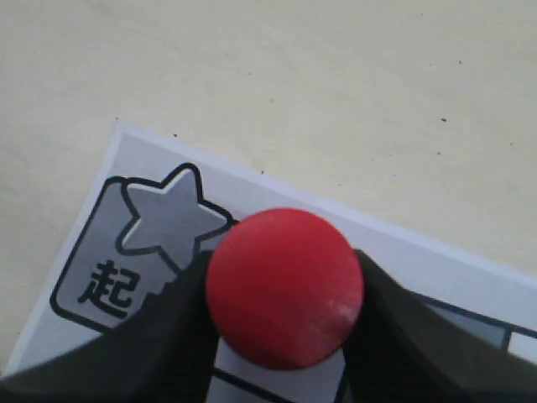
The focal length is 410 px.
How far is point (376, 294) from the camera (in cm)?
9.0
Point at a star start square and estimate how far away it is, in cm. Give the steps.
Pixel: (159, 244)
Endpoints: (50, 303), (201, 180)
Apparent size = √((201 − 50)² + (303 − 180)²) = 195 px
Actual size ≈ 6.4 cm
Distance from the camera = focal length × actual size ÷ apparent size = 410 × 6.4 ÷ 195 = 13.5 cm
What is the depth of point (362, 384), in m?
0.10
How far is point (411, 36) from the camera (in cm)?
16.2
